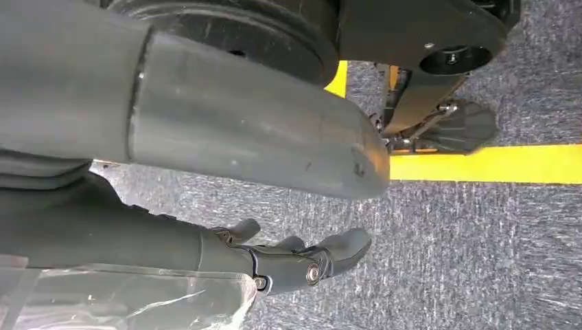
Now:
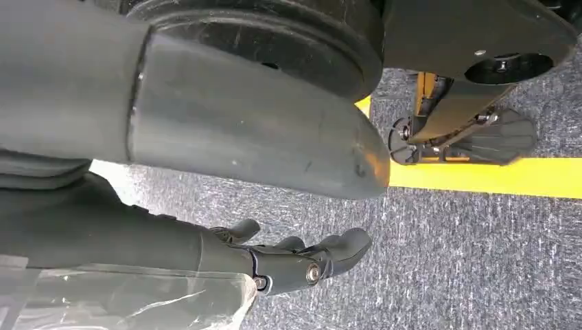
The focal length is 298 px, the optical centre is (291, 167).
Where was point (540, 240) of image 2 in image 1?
[501, 222]
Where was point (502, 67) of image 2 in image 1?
[452, 59]
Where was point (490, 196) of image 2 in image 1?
[456, 184]
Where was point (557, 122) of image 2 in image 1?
[513, 114]
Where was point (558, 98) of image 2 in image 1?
[513, 92]
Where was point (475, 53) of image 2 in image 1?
[425, 46]
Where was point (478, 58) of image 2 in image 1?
[428, 51]
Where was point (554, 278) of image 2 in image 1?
[513, 256]
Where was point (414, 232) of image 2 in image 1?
[389, 221]
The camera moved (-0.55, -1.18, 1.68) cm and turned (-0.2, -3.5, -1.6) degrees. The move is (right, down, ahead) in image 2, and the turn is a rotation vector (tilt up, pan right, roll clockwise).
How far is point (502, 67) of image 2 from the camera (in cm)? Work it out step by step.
In image 1: (452, 59)
Lens distortion: small
With the camera's turn undone = (452, 59) rotated by (0.2, 3.5, 1.6) degrees = (480, 59)
Disparity in x = 480 - 502 = -22 px
Pixels from centre = 480 - 291 = 189 px
Depth = (focal length · move right - pixels from centre · move ahead) / disparity = (298 · (-0.55) - 189 · 1.68) / (-22) = (-163.9 - 317.52) / (-22) = -481.42 / (-22) = 21.9 cm
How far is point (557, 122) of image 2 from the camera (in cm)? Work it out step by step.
In image 1: (513, 114)
Lens distortion: small
With the camera's turn undone = (513, 114) rotated by (0.2, 3.5, 1.6) degrees = (544, 117)
Disparity in x = 544 - 557 = -13 px
Pixels from centre = 544 - 291 = 253 px
Depth = (focal length · move right - pixels from centre · move ahead) / disparity = (298 · (-0.55) - 253 · 1.68) / (-13) = (-163.9 - 425.04) / (-13) = -588.94 / (-13) = 45.3 cm
